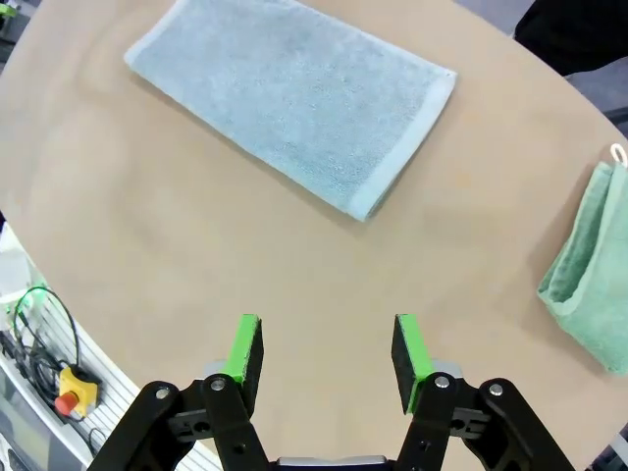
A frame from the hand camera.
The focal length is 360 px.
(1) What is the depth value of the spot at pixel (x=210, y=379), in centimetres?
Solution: 10.3 cm
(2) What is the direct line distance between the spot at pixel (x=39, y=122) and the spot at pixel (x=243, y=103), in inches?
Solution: 14.8 in
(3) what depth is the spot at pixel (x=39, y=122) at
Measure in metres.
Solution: 0.423 m
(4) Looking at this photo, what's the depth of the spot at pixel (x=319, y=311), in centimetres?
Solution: 34.8 cm
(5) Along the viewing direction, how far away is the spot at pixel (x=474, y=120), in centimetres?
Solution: 30.8 cm
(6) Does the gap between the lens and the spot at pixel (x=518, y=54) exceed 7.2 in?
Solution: yes
